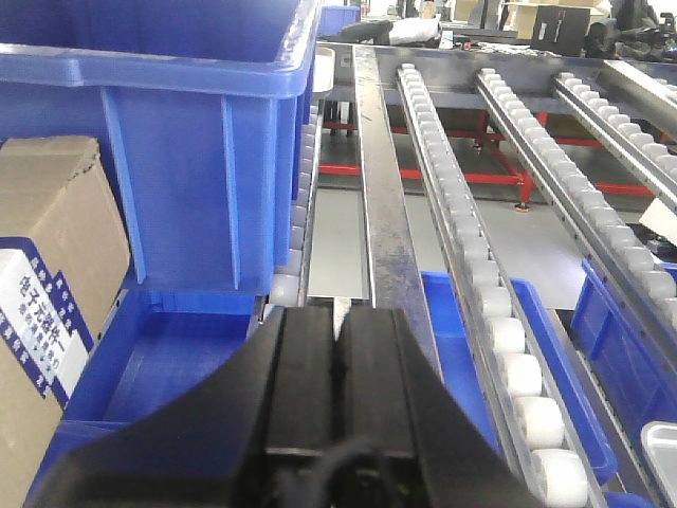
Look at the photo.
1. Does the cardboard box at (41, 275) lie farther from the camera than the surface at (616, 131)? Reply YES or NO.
NO
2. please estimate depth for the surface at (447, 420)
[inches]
Approximately 3.0 in
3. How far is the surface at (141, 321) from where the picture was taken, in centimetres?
Approximately 104.6 cm
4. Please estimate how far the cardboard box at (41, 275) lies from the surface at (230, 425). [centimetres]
Approximately 22.1 cm
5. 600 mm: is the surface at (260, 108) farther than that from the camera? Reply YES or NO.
NO
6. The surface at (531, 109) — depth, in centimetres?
Approximately 102.9 cm
